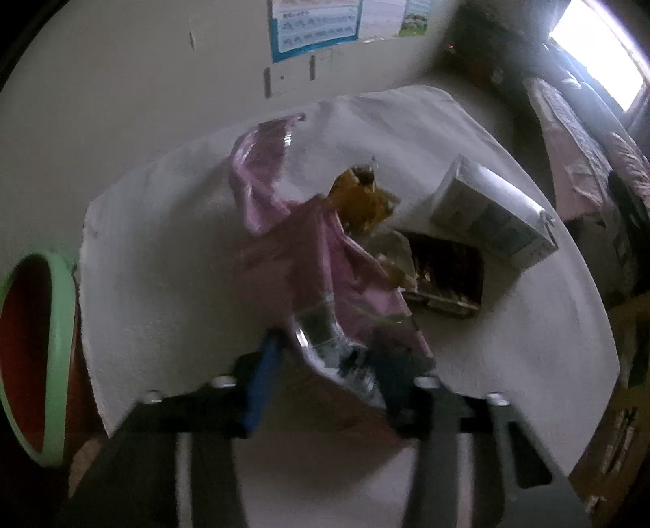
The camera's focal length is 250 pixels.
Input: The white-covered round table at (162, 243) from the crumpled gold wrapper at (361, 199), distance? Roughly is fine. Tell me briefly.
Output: Looks like 0.16 metres.
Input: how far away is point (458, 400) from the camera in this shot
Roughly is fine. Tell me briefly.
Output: I'd say 0.06 metres.
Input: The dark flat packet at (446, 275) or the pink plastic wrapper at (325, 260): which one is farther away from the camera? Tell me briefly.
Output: I'd go with the dark flat packet.
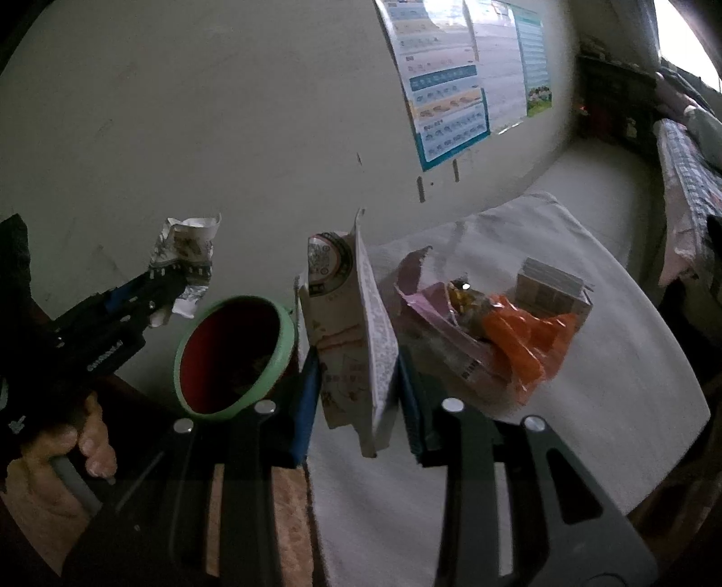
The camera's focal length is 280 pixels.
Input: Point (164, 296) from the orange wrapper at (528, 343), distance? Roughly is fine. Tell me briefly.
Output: Looks like 0.33 metres.
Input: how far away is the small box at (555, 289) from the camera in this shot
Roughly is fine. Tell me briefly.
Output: I'd say 0.27 metres.
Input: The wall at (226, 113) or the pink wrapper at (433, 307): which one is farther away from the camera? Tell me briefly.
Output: I'd go with the wall.
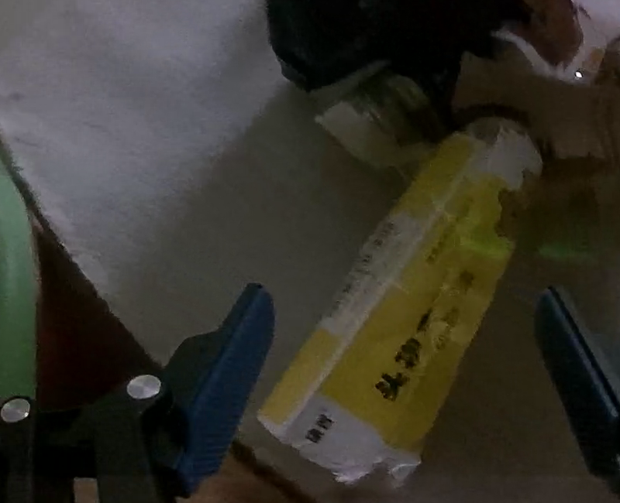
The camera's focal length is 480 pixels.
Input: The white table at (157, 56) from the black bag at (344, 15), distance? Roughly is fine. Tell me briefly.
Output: Looks like 0.13 metres.
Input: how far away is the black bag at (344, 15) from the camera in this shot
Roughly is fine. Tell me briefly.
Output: I'd say 0.17 metres.
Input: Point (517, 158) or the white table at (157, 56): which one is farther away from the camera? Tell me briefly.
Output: I'd go with the white table at (157, 56).
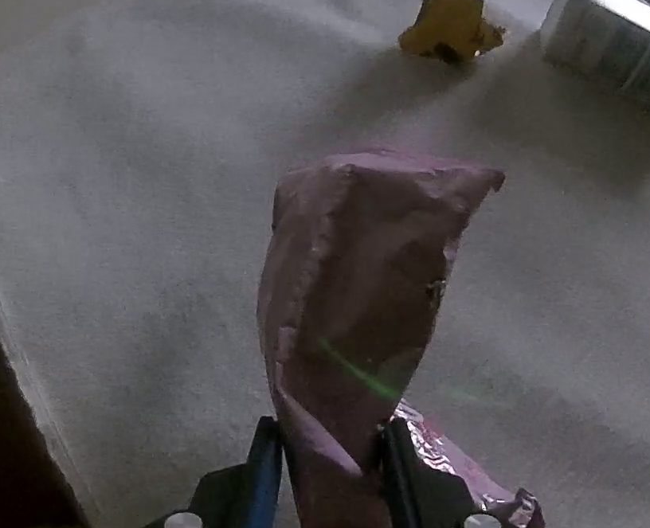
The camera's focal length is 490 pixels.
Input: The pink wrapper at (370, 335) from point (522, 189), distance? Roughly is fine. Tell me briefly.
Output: Looks like 0.13 metres.
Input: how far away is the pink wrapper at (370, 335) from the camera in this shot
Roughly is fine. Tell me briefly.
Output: I'd say 0.11 metres.
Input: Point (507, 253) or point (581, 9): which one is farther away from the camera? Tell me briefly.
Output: I'd go with point (581, 9).
